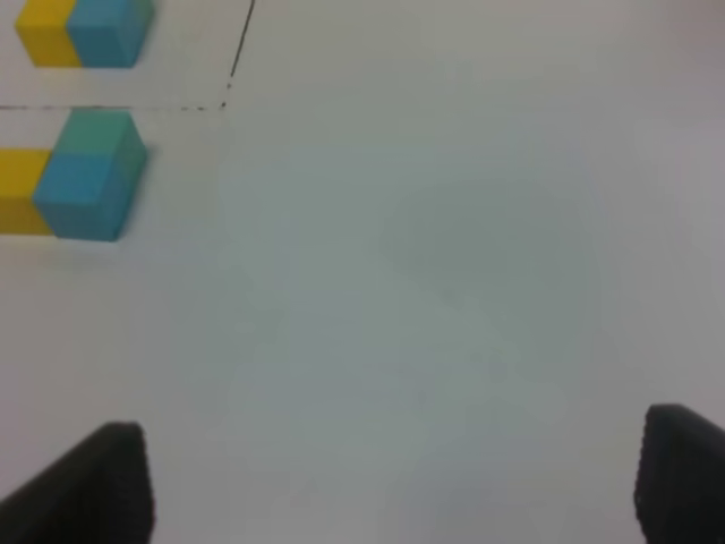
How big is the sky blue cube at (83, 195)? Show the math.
True span ≈ 5.2 cm
Endpoints: (80, 238), (87, 155)
Span in pixels = √((87 − 80)² + (238 − 155)²) = 83 px
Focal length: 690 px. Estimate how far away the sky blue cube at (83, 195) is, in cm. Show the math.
Depth = focal length × true span ÷ span in pixels = 690 × 5.2 ÷ 83 = 43.2 cm
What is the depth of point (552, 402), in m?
0.368
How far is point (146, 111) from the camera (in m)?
0.508
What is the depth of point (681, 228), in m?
0.434
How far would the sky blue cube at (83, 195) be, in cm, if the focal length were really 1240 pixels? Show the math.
Depth = focal length × true span ÷ span in pixels = 1240 × 5.2 ÷ 83 = 77.7 cm
